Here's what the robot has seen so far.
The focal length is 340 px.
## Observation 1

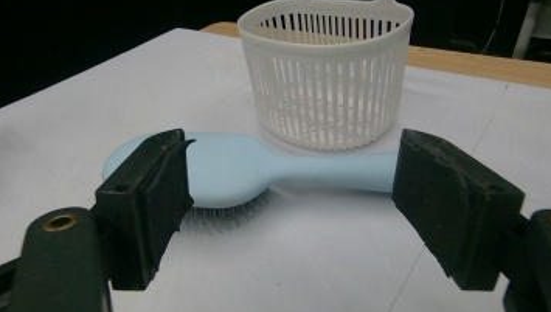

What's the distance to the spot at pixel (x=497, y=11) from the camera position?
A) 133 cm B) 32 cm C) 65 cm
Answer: A)
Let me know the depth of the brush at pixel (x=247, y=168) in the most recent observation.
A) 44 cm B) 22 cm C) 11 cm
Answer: B)
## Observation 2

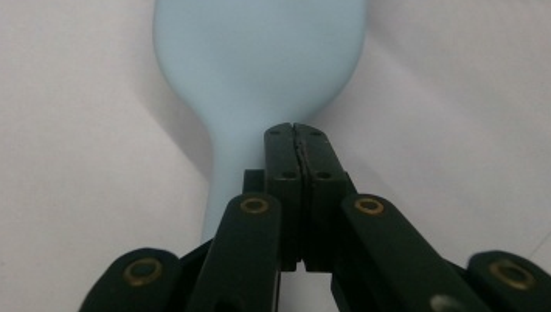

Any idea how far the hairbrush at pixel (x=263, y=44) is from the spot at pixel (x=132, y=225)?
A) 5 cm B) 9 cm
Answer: B)
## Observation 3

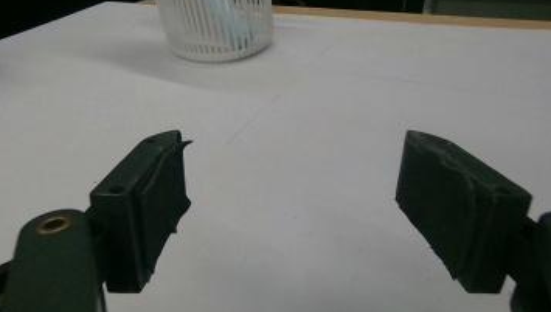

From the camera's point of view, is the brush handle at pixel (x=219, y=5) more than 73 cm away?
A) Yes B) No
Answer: B)
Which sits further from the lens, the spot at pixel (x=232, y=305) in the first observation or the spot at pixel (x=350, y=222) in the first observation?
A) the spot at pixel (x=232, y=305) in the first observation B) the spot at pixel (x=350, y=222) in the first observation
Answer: B)
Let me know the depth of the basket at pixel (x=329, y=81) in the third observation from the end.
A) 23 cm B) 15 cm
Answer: A)
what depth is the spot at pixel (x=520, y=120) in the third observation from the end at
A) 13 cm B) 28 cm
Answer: B)
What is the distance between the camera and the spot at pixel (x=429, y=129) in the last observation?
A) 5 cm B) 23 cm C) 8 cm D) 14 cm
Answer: B)
